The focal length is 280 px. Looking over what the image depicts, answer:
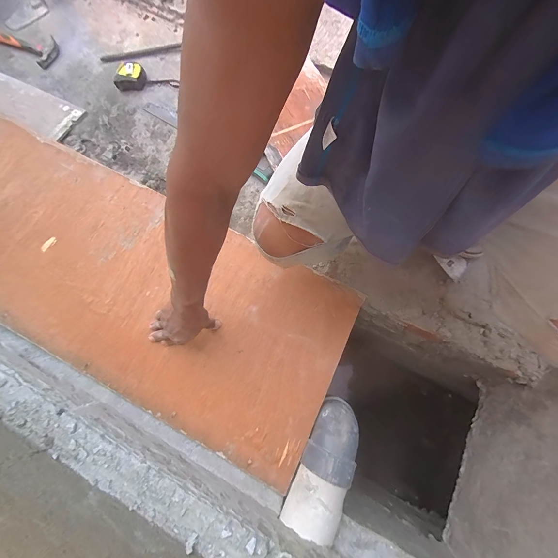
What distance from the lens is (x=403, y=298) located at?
62.2 cm

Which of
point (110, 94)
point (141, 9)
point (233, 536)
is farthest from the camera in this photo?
point (141, 9)

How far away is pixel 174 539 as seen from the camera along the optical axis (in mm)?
395

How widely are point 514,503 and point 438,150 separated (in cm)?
64.1

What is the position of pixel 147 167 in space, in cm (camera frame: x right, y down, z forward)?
(-34.5, -29.2, 72.8)

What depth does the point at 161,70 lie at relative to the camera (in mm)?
825

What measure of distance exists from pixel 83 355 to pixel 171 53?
87.0 centimetres

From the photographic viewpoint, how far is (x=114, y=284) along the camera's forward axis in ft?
1.998

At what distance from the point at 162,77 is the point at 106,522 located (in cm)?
105.2

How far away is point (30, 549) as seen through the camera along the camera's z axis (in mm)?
284

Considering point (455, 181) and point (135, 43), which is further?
point (135, 43)

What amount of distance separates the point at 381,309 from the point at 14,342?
2.594 ft

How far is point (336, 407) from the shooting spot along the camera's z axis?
1.800 ft

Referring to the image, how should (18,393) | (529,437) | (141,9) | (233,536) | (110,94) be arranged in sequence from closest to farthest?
(233,536) < (18,393) < (529,437) < (110,94) < (141,9)

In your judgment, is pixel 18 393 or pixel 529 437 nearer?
pixel 18 393

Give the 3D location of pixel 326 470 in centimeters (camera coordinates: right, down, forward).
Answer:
(8.1, 32.3, 46.8)

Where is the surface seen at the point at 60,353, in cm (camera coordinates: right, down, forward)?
(-44.5, 15.1, 56.5)

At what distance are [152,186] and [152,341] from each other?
0.396m

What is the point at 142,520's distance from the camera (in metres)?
0.394

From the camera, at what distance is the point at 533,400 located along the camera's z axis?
54.5 cm

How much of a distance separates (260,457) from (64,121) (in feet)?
3.180

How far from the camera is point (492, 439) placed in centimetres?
59.5

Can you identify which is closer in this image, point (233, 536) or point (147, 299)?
point (233, 536)
